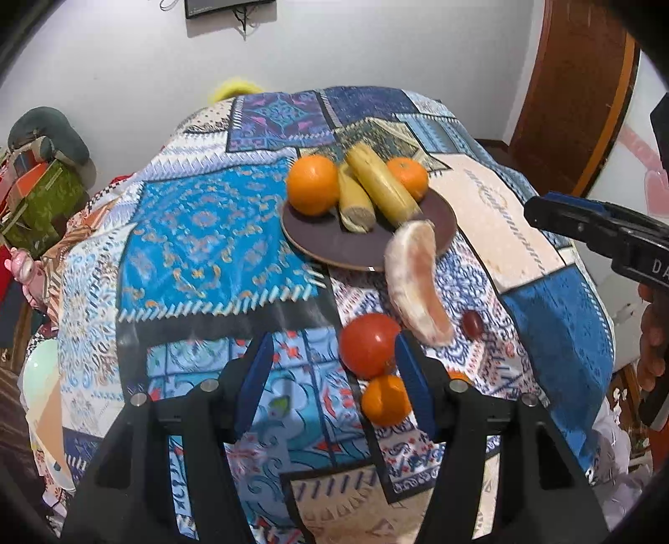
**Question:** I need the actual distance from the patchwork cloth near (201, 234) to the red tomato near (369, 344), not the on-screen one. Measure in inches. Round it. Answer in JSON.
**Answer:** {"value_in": 8}

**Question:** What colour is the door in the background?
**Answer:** The door is brown.

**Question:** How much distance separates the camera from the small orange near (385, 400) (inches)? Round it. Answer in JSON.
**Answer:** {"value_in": 6}

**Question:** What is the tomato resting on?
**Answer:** The tomato is resting on the patchwork cloth.

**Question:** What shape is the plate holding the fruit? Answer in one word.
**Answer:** Round

